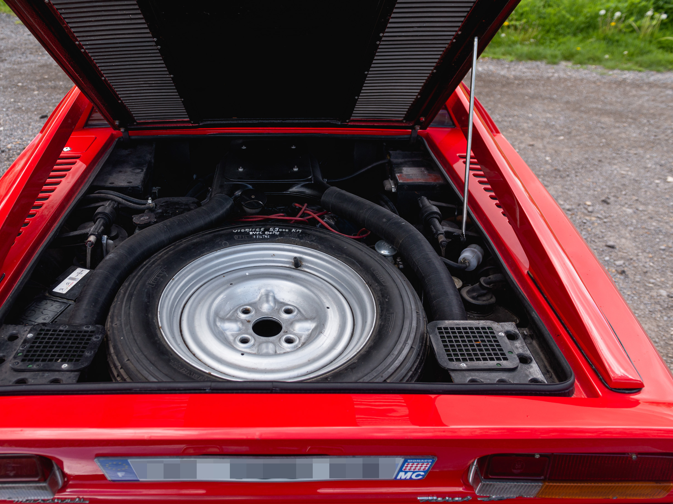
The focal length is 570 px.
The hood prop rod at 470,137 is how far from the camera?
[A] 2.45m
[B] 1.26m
B
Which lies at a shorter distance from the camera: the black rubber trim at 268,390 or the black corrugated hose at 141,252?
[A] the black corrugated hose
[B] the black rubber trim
B
